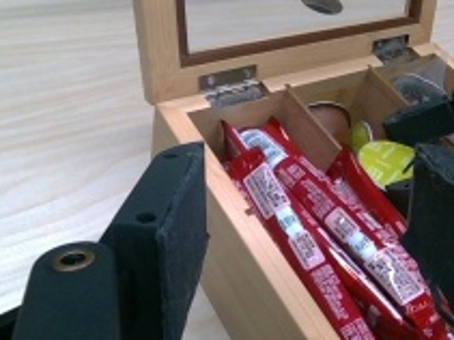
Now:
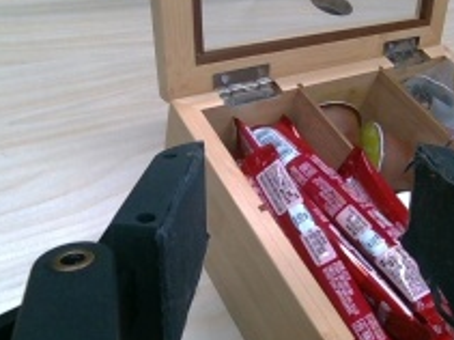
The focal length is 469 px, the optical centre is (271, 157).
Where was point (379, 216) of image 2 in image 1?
[368, 218]
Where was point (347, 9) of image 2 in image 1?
[337, 8]
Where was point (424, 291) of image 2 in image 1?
[415, 294]
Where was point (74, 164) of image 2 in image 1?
[60, 169]
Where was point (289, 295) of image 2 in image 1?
[276, 301]
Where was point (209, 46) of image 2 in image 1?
[195, 47]
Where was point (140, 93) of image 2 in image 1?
[128, 96]
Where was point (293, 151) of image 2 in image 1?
[281, 153]
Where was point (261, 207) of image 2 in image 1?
[248, 211]
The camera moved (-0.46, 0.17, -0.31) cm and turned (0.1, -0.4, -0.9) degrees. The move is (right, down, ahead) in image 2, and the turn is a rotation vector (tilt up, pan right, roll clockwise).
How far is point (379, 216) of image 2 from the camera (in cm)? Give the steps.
Match in image 1: (368, 218)
Lens distortion: small
With the camera's turn undone = (368, 218) rotated by (-0.1, 0.4, 0.9) degrees = (370, 220)
Shift in x = 370 - 379 = -9 px, too small to triangulate
Depth ≈ 22.5 cm
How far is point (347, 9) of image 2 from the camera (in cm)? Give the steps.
Match in image 1: (337, 8)
Lens distortion: small
With the camera's turn undone = (337, 8) rotated by (-0.1, 0.4, 0.9) degrees = (343, 10)
Shift in x = 343 - 347 = -4 px, too small to triangulate
Depth ≈ 30.5 cm
